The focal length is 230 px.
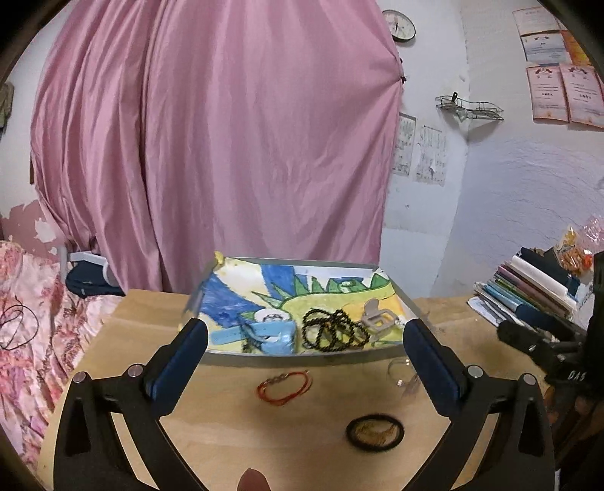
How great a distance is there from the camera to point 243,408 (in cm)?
20.0

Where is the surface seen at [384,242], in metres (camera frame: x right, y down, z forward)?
(0.380, -0.058, 1.038)

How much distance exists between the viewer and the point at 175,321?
302mm

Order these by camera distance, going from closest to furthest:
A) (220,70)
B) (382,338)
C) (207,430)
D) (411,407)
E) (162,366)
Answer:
(162,366) → (207,430) → (411,407) → (382,338) → (220,70)

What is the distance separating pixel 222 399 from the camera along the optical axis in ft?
0.670

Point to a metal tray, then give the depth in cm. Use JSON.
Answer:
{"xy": [287, 357], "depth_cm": 24.6}

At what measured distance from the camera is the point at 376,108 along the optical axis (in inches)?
28.67

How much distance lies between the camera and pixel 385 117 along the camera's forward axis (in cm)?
74.1

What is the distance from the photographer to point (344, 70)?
2.108 feet

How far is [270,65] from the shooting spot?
625mm

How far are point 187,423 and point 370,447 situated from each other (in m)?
0.183

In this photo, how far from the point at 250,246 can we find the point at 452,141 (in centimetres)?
108.5

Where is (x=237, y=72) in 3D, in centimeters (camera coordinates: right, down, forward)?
(-24.3, -67.0, 63.2)

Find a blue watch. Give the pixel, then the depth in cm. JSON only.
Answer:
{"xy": [270, 333], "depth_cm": 30.1}

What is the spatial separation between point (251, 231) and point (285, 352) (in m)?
0.692

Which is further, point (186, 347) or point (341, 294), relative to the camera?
point (341, 294)

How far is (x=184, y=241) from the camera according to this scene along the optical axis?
819mm

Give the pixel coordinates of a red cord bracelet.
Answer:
(285, 385)

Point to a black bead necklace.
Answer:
(332,332)

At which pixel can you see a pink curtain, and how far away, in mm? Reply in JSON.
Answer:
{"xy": [210, 151], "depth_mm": 757}

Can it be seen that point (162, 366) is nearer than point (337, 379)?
Yes

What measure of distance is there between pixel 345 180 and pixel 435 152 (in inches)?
20.49

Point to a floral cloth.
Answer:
(30, 302)
